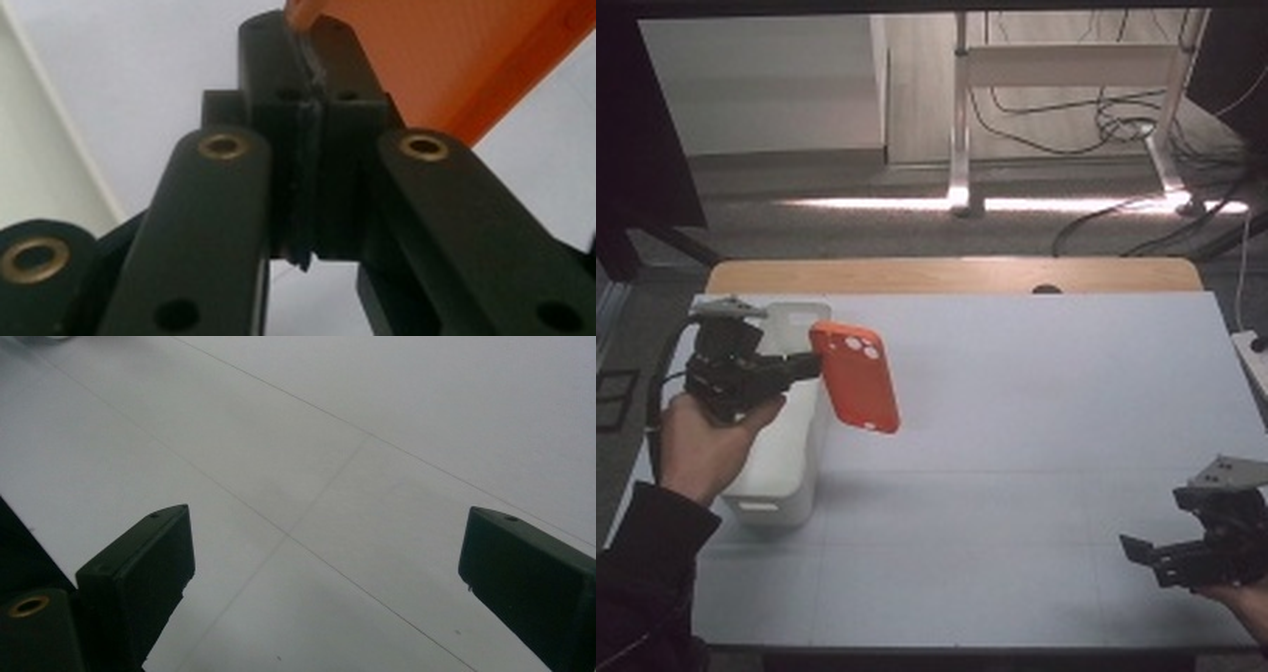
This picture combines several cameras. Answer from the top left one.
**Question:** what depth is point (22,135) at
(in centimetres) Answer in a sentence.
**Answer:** The range from the camera to point (22,135) is 26.0 cm.

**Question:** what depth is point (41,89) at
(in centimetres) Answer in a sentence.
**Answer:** The range from the camera to point (41,89) is 18.3 cm.

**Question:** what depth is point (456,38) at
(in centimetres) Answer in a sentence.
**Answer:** The range from the camera to point (456,38) is 14.2 cm.

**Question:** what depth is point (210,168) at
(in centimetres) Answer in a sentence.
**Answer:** The range from the camera to point (210,168) is 7.6 cm.

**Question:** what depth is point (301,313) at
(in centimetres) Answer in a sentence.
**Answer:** The range from the camera to point (301,313) is 27.6 cm.

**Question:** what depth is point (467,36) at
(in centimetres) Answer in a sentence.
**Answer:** The range from the camera to point (467,36) is 14.3 cm.

